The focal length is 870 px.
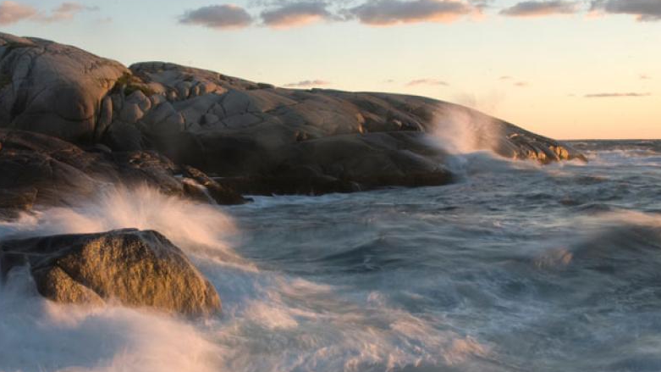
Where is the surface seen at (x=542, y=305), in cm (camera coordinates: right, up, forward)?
(209, -120, 907)

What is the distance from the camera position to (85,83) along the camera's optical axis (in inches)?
961

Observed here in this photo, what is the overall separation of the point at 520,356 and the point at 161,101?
20206 millimetres

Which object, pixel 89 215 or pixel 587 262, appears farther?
pixel 89 215

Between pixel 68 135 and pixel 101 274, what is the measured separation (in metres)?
17.9

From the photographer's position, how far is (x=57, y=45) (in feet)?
88.1

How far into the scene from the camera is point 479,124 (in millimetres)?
32342

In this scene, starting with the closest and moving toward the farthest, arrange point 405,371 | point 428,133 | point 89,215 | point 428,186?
point 405,371, point 89,215, point 428,186, point 428,133

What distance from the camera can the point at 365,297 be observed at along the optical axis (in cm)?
923

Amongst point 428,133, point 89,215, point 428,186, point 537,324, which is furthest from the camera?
point 428,133

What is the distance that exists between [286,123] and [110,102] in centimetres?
514

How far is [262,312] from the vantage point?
7.87 metres

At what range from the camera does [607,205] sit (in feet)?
60.5

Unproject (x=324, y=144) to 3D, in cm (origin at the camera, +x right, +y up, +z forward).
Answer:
(-19, 116, 2495)

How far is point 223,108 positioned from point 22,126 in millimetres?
6009

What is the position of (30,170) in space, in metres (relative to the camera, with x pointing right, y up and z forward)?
(-5.59, 0.30, 15.77)

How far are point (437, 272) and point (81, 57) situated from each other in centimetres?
1853

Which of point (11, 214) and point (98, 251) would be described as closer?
point (98, 251)

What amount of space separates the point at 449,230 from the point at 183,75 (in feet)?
54.7

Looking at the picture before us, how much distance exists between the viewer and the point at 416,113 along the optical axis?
30.7 m

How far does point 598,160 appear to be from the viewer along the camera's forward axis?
38.7m

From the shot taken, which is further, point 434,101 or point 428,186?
point 434,101

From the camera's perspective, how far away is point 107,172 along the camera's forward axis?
17.5m
